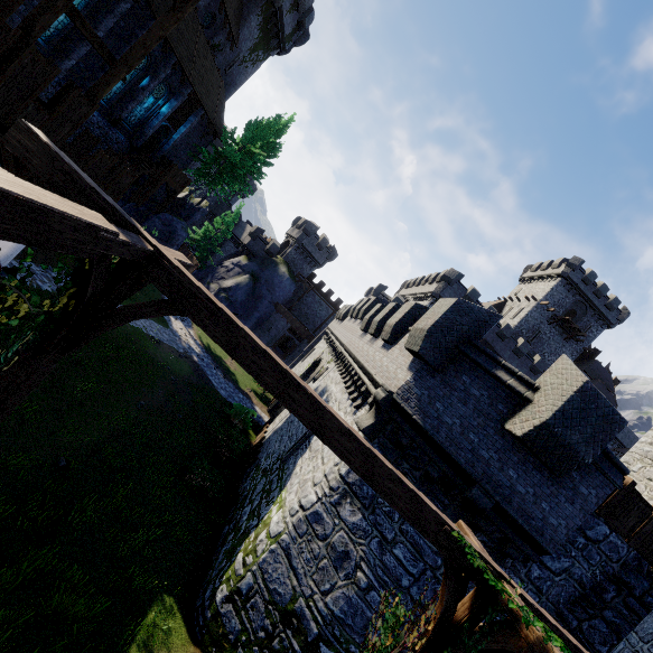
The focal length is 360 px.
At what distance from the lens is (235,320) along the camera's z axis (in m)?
4.18

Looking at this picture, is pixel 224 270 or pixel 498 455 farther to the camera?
pixel 224 270

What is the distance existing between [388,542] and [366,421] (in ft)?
9.66

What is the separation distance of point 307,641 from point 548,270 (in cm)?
5744

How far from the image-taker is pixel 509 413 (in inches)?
323

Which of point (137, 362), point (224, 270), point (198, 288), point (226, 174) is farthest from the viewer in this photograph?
point (224, 270)

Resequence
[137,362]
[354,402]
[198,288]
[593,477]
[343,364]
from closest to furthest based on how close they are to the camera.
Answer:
[198,288], [593,477], [354,402], [137,362], [343,364]

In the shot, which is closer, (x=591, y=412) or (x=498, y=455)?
(x=591, y=412)

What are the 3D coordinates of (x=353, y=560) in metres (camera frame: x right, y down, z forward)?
(0.67, 5.82, 8.78)

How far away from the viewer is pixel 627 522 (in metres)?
8.98

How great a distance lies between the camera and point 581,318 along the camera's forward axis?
162 feet

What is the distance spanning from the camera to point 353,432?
432 centimetres

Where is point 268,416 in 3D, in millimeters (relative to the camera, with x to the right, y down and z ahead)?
(-4665, 7273, 28783)

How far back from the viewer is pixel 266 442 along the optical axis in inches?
813

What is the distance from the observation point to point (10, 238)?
2337 mm

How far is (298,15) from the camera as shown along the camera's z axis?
33763mm

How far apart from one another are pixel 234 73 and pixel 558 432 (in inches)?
1557

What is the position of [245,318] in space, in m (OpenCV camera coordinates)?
(-10.56, -0.91, 47.31)

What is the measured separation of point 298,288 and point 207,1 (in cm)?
3532

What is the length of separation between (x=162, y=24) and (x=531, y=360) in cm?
4553

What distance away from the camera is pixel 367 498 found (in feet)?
30.5

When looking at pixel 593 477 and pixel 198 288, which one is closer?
pixel 198 288

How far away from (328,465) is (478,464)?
14.5ft
